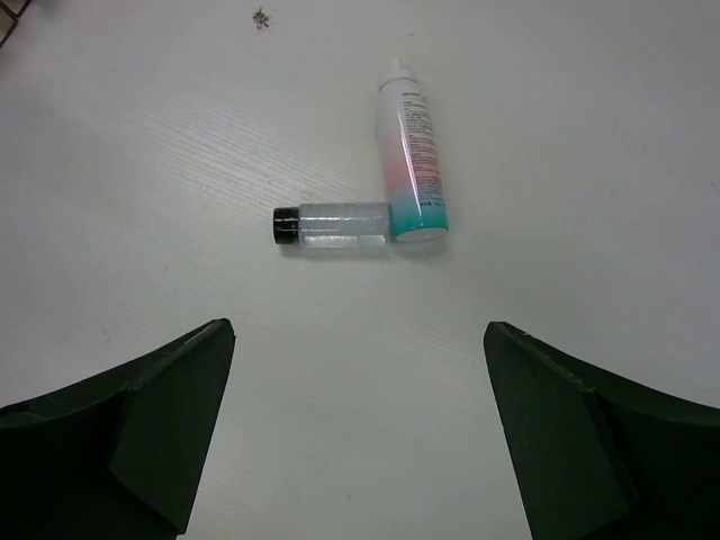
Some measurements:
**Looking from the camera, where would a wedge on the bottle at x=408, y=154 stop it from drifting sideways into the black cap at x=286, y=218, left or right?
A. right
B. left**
B.

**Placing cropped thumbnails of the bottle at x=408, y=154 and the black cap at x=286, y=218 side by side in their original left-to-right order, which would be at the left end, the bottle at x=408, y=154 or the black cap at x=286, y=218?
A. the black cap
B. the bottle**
A.

